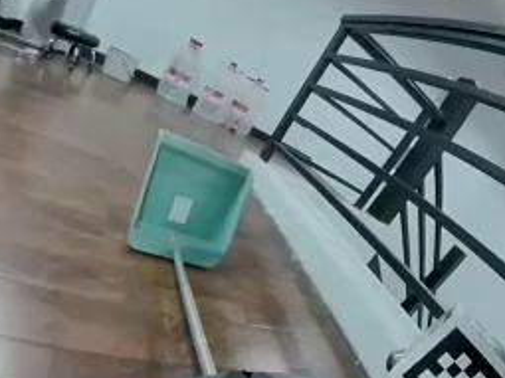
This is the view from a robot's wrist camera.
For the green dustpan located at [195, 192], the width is 23cm.
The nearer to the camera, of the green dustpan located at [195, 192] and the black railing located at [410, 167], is the green dustpan.
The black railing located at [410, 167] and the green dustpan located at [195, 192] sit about 168cm from each other.
